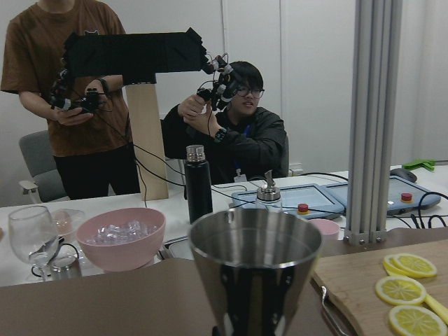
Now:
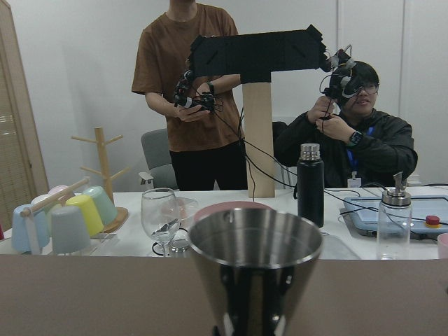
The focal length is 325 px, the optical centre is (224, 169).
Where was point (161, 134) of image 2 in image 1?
[43, 136]
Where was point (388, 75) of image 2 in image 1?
[271, 73]
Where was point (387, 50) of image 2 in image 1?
[268, 50]
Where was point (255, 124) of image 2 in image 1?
[142, 127]
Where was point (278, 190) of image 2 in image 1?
[171, 190]
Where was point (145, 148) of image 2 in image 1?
[24, 154]
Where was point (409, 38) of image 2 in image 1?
[285, 40]
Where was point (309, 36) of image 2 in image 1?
[189, 38]
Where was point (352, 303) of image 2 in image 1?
hidden
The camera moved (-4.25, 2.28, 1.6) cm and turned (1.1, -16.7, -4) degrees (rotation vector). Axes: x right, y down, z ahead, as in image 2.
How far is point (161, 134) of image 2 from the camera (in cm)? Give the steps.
Same point in image 1: (43, 136)
Lens distortion: small
With the camera's turn undone = (43, 136) rotated by (-1.1, 16.7, 4) degrees = (155, 137)
Parallax in x = 155 - 161 = -6 px, too small to triangulate
Depth by eye ≈ 217.5 cm
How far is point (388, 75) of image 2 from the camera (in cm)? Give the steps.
Same point in image 1: (271, 73)
Lens distortion: small
With the camera's turn undone = (271, 73) rotated by (-1.1, 16.7, 4) degrees = (382, 78)
Parallax in x = 382 - 388 = -6 px, too small to triangulate
Depth by eye ≈ 228.1 cm
